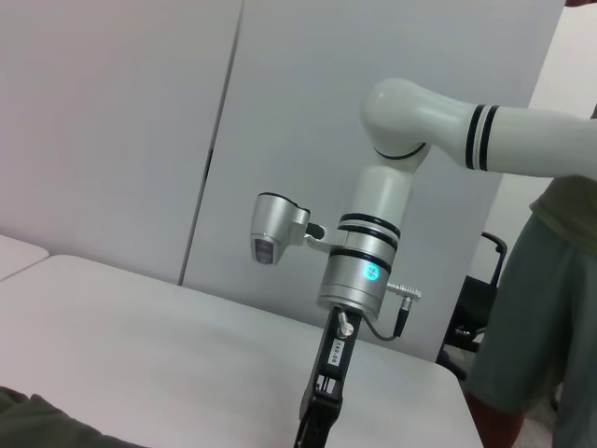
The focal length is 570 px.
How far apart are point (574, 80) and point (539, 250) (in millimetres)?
1479

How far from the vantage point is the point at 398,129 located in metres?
0.50

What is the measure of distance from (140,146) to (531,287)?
0.64 metres

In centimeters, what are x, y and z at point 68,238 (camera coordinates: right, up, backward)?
(-32.1, -1.6, -82.1)

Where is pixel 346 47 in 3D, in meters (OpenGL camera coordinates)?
(0.069, 0.231, -0.731)

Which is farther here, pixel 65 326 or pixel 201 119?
pixel 201 119

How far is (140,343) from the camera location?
0.63 meters

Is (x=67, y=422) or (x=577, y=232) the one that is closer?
(x=67, y=422)

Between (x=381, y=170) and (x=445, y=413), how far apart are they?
0.32 meters

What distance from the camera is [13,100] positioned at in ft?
2.55

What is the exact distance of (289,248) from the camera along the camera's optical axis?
0.80m

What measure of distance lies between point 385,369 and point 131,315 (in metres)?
0.33

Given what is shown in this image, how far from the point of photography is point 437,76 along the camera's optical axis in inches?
28.82

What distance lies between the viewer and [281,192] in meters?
0.78

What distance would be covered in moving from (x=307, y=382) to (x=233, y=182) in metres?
0.29

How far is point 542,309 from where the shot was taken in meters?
0.89

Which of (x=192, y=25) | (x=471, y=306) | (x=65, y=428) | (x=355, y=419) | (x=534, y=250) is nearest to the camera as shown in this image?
(x=65, y=428)

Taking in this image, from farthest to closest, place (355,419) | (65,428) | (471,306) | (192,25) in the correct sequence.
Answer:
(471,306) > (192,25) > (355,419) > (65,428)

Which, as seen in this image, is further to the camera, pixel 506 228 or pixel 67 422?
pixel 506 228

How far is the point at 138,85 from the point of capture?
0.76 meters

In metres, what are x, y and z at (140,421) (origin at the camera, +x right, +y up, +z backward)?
(-0.133, -0.170, -0.501)

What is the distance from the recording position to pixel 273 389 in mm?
611

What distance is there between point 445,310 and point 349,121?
298 mm
